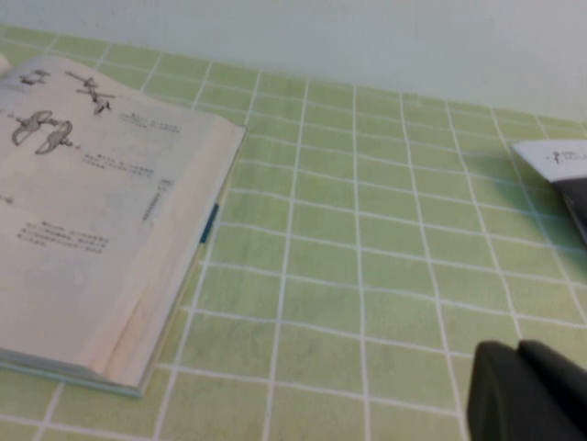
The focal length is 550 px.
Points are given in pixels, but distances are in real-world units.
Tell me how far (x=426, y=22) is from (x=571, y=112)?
194 mm

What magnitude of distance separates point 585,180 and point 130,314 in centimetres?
36.5

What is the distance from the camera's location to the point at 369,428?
280mm

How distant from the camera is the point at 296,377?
29.4cm

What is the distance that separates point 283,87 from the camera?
1.770ft

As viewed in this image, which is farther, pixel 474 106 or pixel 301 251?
pixel 474 106

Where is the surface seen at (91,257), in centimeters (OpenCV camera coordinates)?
(-11.1, 1.4, 31.0)

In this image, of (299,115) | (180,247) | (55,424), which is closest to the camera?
(55,424)

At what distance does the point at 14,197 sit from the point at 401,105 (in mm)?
370

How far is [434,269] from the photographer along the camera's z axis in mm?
379

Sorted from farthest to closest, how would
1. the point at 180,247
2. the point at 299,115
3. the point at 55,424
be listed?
1. the point at 299,115
2. the point at 180,247
3. the point at 55,424

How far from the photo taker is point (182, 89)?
1.644ft

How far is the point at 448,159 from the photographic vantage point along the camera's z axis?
0.495m

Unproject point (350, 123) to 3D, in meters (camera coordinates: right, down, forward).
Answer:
(0.054, -0.100, 0.511)

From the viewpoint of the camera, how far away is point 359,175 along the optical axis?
0.450 m

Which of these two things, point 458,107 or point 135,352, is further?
point 458,107

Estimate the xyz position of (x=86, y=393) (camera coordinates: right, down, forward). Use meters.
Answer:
(-0.097, 0.076, 0.265)

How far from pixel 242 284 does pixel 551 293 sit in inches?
8.35

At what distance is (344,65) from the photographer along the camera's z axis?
1.836 feet

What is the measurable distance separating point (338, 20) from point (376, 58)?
0.054 m

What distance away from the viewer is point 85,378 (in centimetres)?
27.1

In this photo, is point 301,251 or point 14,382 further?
point 301,251

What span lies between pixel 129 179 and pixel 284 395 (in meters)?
0.180
